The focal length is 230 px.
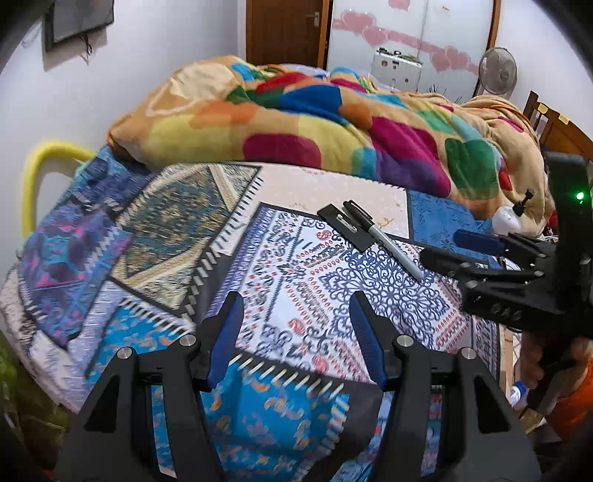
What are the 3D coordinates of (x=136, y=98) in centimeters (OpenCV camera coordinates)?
(-96.3, -85.3, 91.5)

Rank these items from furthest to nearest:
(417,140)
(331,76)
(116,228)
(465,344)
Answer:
(331,76)
(417,140)
(116,228)
(465,344)

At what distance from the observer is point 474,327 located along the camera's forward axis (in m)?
0.18

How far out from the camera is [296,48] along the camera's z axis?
1802 millimetres

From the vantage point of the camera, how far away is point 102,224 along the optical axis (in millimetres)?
232

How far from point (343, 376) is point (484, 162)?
0.46 m

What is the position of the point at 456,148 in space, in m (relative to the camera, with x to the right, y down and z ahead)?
(0.317, -0.181, 0.342)

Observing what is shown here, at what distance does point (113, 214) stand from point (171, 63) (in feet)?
5.20

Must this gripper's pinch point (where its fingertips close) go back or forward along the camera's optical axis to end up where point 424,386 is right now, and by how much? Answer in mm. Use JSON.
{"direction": "back", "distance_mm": 80}

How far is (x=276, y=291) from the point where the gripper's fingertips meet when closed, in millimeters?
83

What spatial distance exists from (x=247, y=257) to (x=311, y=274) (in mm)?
67

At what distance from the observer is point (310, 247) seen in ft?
0.79

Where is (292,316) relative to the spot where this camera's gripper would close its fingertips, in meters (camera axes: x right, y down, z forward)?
(-0.004, 0.033, 0.065)

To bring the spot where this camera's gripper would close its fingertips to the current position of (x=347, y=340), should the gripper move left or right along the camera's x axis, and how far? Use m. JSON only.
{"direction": "right", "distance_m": 0.045}

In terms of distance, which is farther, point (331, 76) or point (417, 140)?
point (331, 76)

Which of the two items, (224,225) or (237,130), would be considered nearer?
(224,225)

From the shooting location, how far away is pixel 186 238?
0.25 meters

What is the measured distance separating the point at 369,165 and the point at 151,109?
51.8 cm

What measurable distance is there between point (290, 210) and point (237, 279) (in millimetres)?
108

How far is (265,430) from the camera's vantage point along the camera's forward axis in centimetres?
13.2

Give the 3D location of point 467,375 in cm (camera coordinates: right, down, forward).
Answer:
(5.8, 4.6, 5.0)

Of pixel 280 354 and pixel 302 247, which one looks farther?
pixel 302 247

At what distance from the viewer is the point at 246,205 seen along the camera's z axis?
0.28 meters

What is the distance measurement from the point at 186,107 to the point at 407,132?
0.46 meters

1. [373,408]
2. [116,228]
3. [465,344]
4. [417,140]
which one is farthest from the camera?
[417,140]

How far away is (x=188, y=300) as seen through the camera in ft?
0.65

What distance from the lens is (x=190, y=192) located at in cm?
29.9
